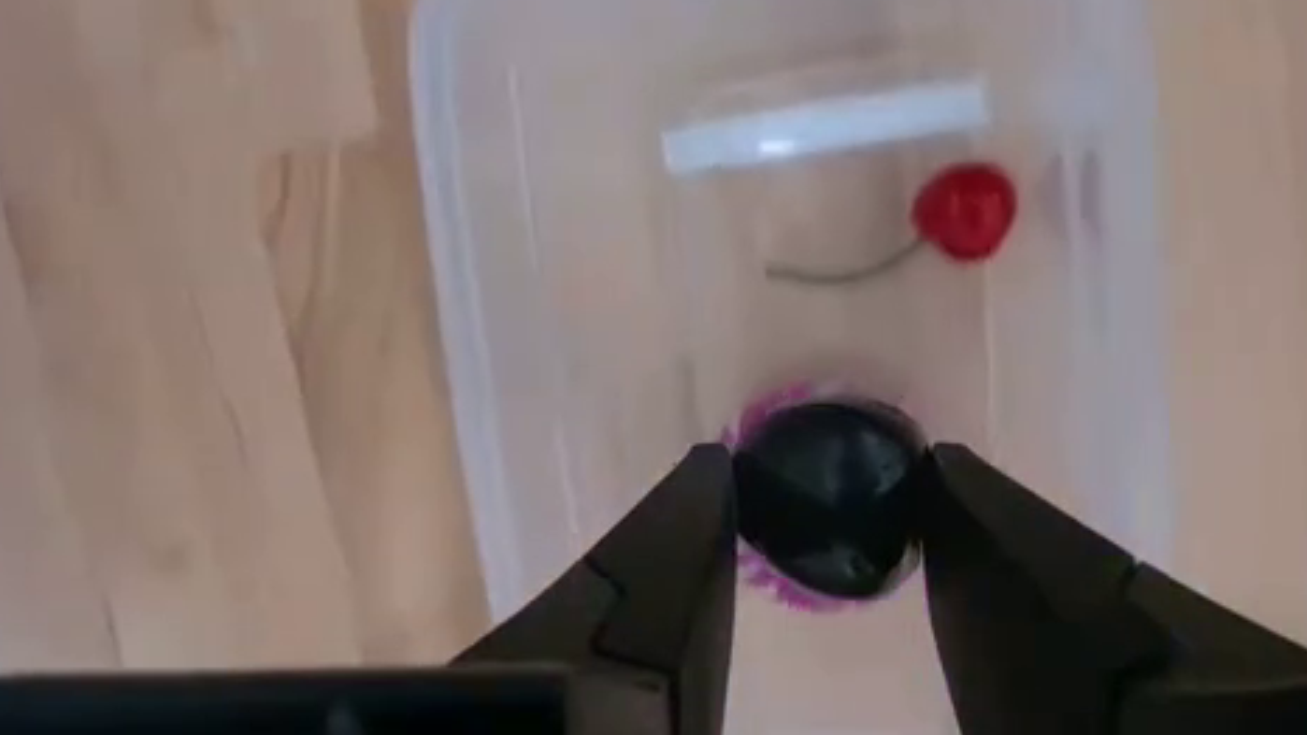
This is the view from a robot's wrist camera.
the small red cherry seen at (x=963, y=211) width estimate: 2.1 centimetres
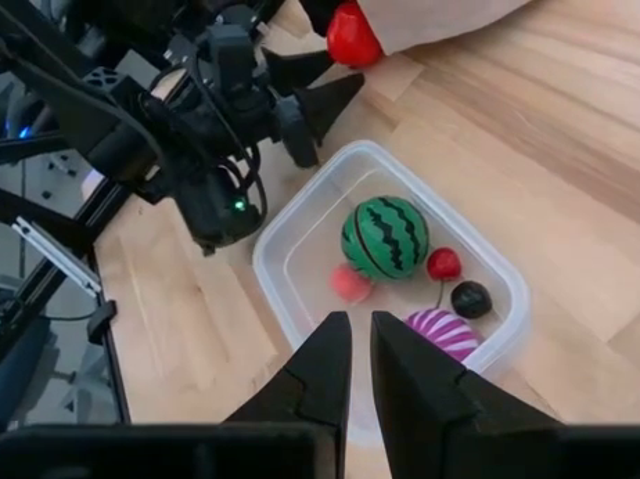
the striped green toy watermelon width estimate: 5.6 centimetres
